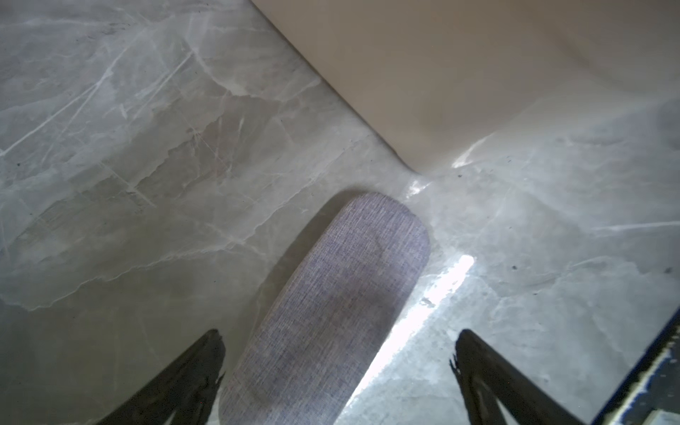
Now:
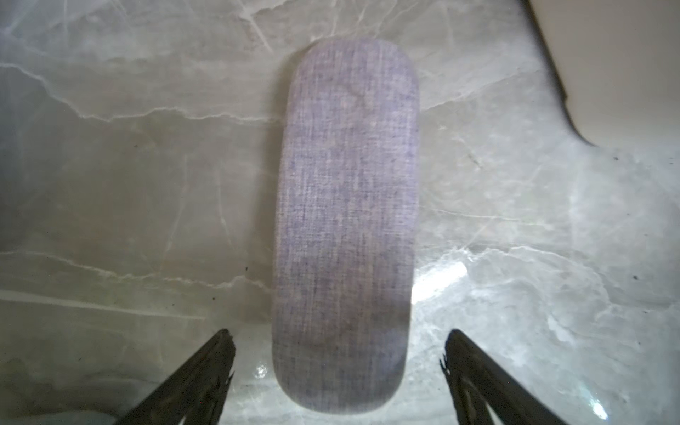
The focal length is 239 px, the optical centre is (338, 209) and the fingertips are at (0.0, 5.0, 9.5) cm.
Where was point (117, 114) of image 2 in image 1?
[55, 299]
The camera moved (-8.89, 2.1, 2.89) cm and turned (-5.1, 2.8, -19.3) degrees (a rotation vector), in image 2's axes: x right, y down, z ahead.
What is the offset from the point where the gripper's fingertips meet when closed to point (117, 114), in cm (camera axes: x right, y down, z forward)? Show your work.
Match in image 1: (55, 299)
Lens distortion: small
Without the rotation = (55, 299) rotated by (5.1, -2.8, 19.3) degrees = (18, 176)
Parallax in x = 18 - 117 = -99 px
Pixels from centre = 18 - 338 = -320 px
Depth = (focal length * move right - pixels from centre * move ahead) / parallax = (239 * (-8.89) - (-320) * 2.89) / (-99) = (-2124.71 - (-924.8)) / (-99) = -1199.91 / (-99) = 12.1 cm
Right of the camera ≈ -11.3 cm
Down from the camera ≈ -4.5 cm
From the fingertips = (right, down, depth) - fingertips = (-11.3, -4.5, 12.1) - (0.0, 5.0, 9.5) = (-11.3, -9.5, 2.6) cm
Between the fingers? no
